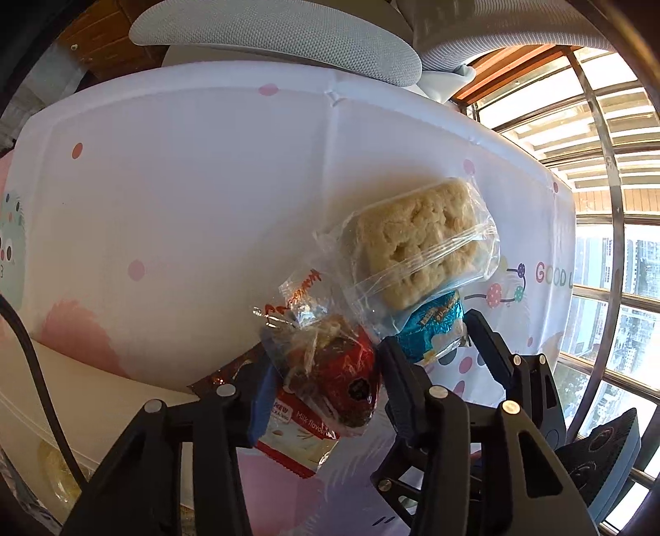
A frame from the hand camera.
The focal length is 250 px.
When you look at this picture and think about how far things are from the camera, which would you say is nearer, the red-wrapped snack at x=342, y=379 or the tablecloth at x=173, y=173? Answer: the red-wrapped snack
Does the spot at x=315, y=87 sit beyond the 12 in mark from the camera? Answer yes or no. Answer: no
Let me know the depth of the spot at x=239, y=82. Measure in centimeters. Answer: about 11.7 cm
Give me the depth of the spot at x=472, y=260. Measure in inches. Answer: about 4.7 in
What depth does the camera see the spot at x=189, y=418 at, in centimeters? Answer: about 6.5 cm
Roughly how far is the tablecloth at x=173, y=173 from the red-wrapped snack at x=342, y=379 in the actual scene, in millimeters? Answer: about 140 mm
